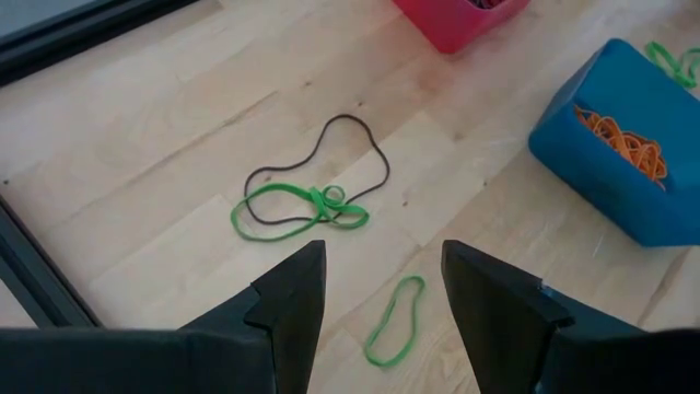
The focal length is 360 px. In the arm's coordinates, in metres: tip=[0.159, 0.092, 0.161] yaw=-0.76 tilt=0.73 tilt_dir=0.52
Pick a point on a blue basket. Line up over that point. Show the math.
Blue basket: pixel (620, 88)
Spot straight below the gripper: (310, 302)
Gap right in the picture ≈ 0.308 m
Gap up in the picture ≈ 0.216 m
Picture right, in the arm's axes = (cos(yaw), sin(yaw)) = (cos(-0.76), sin(-0.76)) = (0.725, -0.689)
Picture up, in the arm's axes = (-sin(yaw), cos(yaw)) = (0.689, 0.725)
Move = gap right × picture right + gap up × picture up = 0.308 × (0.725, -0.689) + 0.216 × (0.689, 0.725) = (0.372, -0.056) m
New position = tip + move = (0.159, 0.092) + (0.372, -0.056) = (0.531, 0.036) m
Distance to move = √(0.372² + (-0.056)²) = 0.376 m
Lined up to begin with (within 0.02 m)? 0.376 ≥ 0.02, so no
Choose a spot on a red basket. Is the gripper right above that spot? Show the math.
Red basket: pixel (451, 21)
Spot straight below the gripper: (310, 302)
Gap right in the picture ≈ 0.117 m
Gap up in the picture ≈ 0.255 m
Picture right, in the arm's axes = (cos(yaw), sin(yaw)) = (cos(-0.76), sin(-0.76)) = (0.725, -0.689)
Picture up, in the arm's axes = (-sin(yaw), cos(yaw)) = (0.689, 0.725)
Move = gap right × picture right + gap up × picture up = 0.117 × (0.725, -0.689) + 0.255 × (0.689, 0.725) = (0.261, 0.104) m
New position = tip + move = (0.159, 0.092) + (0.261, 0.104) = (0.420, 0.196) m
Distance to move = √(0.261² + 0.104²) = 0.281 m
Lined up (within 0.02 m)? 0.281 ≥ 0.02, so no
